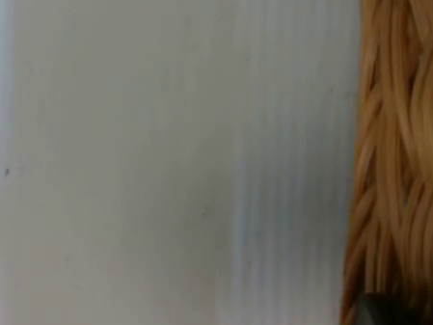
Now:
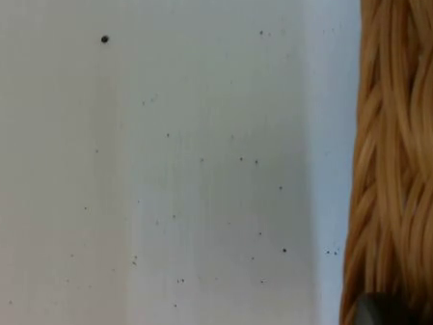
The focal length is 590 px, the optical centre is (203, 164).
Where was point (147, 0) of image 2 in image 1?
out of view
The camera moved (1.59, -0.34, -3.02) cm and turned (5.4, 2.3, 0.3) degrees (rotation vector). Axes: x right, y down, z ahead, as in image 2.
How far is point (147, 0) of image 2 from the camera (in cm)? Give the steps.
Same point in image 1: out of view, so can't triangulate
Depth by eye ≈ 20.0 cm
